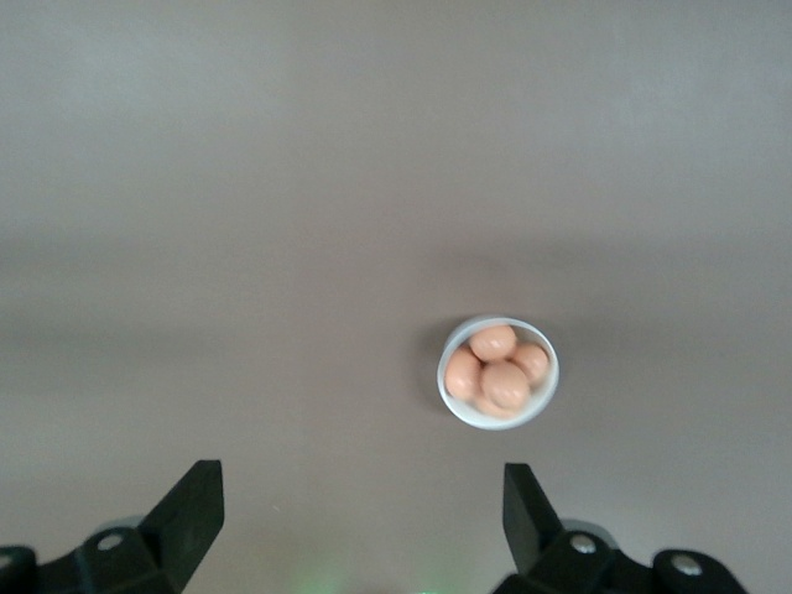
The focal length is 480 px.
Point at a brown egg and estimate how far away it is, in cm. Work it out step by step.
Pixel: (493, 343)
Edge pixels: (472, 349), (515, 338)
Apparent span = sqrt((515 - 472)^2 + (349 - 338)^2) = 44 px
Real span ≈ 4.3 cm
Depth = focal length * real span / apparent span = 480 * 4.3 / 44 = 46.9 cm
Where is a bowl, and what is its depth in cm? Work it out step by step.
Pixel: (526, 333)
Edge pixels: (441, 354), (553, 391)
Apparent span = sqrt((553 - 441)^2 + (391 - 354)^2) = 118 px
Real span ≈ 11.9 cm
Depth = focal length * real span / apparent span = 480 * 11.9 / 118 = 48.4 cm
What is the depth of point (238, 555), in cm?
57.6
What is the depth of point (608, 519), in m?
0.584
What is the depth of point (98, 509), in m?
0.545
